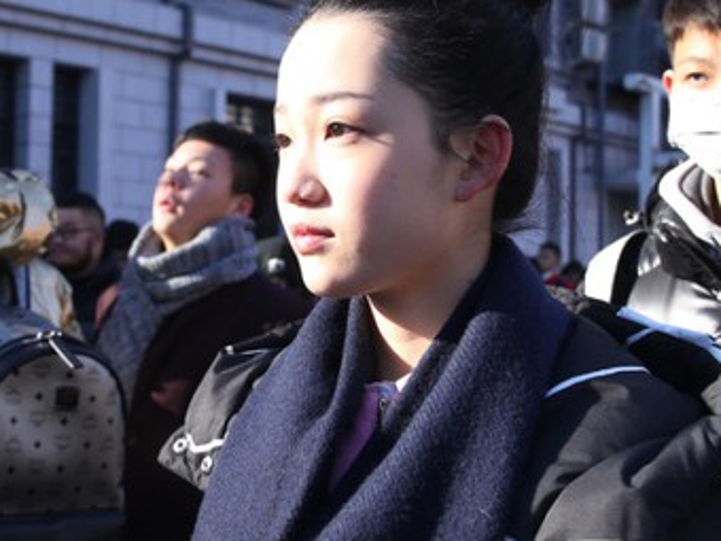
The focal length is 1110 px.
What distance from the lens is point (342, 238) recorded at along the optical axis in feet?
4.18

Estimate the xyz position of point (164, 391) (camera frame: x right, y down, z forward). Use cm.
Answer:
(-58, 36, 332)

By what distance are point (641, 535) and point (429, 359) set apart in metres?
0.33

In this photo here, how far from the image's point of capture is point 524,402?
3.98 feet

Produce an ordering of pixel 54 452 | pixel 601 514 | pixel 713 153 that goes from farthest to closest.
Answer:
1. pixel 54 452
2. pixel 713 153
3. pixel 601 514

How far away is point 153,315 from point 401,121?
2328mm

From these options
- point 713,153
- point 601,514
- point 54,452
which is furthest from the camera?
point 54,452

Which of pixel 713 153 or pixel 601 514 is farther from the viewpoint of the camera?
pixel 713 153

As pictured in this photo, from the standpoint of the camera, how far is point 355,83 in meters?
1.29

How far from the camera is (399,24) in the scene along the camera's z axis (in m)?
1.32

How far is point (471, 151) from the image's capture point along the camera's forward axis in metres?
1.34

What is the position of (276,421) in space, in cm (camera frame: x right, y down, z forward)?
(-10, 18, 134)

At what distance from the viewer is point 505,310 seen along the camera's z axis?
51.0 inches

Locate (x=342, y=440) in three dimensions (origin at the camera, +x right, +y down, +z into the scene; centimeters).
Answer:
(-2, 20, 130)

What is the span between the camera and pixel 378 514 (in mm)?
1159

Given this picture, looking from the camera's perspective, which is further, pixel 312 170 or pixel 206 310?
pixel 206 310

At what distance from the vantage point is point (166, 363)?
133 inches

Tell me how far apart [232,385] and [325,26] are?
505mm

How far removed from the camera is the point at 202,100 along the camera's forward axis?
12.2m

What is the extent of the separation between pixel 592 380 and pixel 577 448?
10 cm

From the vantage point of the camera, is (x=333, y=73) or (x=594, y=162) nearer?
(x=333, y=73)

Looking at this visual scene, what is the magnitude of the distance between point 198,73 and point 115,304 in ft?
29.1

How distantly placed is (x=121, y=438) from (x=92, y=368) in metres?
0.21
